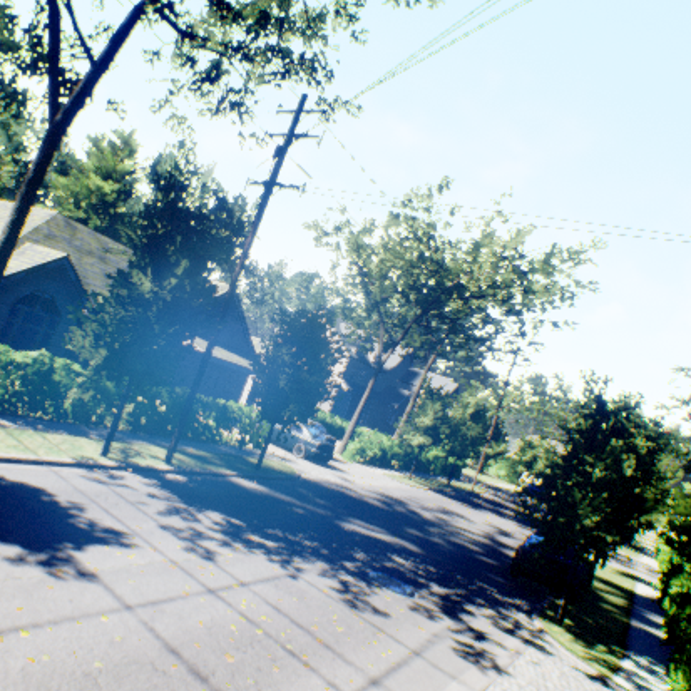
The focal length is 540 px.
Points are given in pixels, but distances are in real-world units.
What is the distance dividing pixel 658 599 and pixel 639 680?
511 inches

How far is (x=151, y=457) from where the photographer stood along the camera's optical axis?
1519 cm

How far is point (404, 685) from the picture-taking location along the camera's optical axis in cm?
849

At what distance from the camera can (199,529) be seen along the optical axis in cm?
1137

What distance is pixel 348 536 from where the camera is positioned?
15.8 meters

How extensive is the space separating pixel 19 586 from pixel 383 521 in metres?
14.7

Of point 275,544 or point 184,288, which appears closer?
point 275,544

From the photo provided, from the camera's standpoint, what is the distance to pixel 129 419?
18.1 m

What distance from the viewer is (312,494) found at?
1959cm

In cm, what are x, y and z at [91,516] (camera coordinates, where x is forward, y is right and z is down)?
(967, -483, 322)

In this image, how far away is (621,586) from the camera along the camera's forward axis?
84.1 feet

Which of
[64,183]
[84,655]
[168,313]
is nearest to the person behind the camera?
[84,655]

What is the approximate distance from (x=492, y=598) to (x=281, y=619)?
8605 millimetres

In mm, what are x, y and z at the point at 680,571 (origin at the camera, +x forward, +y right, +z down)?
(23600, 12779, 8777)

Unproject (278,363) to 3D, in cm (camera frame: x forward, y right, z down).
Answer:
(1953, -259, 66)

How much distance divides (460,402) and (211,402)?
2504 cm

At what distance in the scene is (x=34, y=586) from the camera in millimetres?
6714

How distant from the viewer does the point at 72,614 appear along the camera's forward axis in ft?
21.3

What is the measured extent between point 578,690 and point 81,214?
63444 mm

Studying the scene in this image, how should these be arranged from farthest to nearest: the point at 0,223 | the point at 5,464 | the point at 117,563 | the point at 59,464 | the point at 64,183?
1. the point at 64,183
2. the point at 0,223
3. the point at 59,464
4. the point at 5,464
5. the point at 117,563

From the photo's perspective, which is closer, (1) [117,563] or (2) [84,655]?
(2) [84,655]

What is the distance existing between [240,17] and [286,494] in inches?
627

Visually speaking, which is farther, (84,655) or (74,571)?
(74,571)
